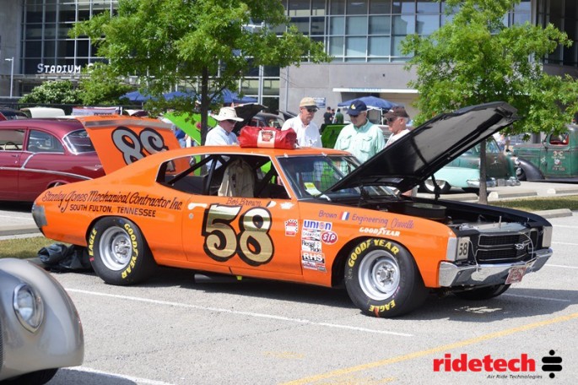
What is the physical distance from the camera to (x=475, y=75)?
19.0 metres

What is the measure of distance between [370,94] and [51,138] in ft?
120

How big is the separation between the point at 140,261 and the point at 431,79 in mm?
11393

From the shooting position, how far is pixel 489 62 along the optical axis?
19.0 meters

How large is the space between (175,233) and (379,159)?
6.86ft

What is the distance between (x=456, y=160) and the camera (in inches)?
970

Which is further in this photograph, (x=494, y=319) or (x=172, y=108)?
(x=172, y=108)

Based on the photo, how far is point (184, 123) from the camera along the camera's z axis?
64.9ft

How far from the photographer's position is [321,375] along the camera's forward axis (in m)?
6.26

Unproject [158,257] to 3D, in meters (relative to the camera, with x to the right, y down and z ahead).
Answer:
(-1.28, 0.63, 9.41)

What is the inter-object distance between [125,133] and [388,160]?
371cm

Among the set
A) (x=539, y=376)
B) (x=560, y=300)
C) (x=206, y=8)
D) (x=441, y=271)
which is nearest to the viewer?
(x=539, y=376)

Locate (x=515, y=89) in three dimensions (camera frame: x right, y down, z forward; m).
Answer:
(4.56, -2.06, 19.33)

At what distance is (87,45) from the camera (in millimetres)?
59562

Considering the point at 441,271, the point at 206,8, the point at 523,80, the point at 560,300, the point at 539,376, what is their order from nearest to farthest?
the point at 539,376 < the point at 441,271 < the point at 560,300 < the point at 206,8 < the point at 523,80

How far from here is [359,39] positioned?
51500 millimetres

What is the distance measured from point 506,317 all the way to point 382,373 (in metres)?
2.44

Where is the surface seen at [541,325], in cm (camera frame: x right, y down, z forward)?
(211, 111, 804)

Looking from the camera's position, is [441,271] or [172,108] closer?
[441,271]

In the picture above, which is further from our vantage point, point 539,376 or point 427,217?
point 427,217

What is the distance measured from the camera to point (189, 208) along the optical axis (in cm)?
917

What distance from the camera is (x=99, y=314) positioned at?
8.22 m

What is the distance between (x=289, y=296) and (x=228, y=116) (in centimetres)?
422
